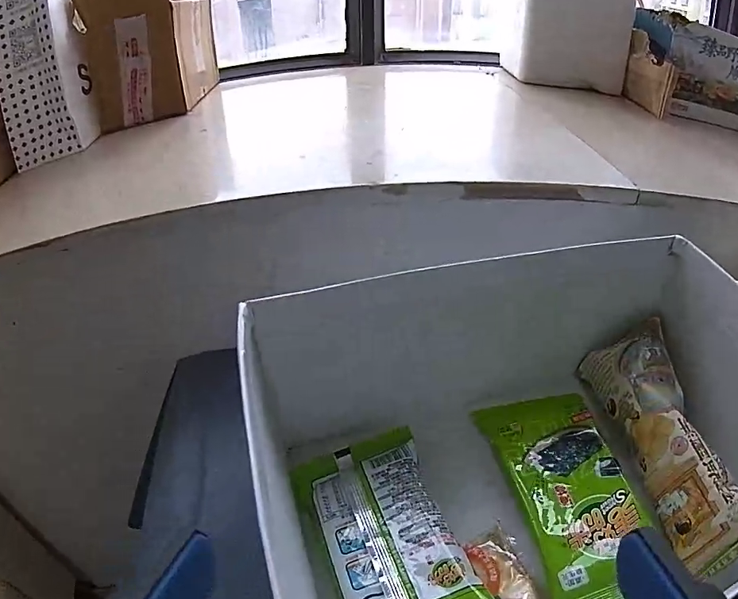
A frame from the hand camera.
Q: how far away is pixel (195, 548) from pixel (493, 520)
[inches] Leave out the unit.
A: 8.2
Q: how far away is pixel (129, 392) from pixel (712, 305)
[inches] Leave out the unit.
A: 18.8
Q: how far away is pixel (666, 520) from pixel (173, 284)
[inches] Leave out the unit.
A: 14.5
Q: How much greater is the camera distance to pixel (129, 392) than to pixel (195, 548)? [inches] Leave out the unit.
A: 12.4
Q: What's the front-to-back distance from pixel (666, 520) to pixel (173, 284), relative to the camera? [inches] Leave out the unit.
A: 5.3
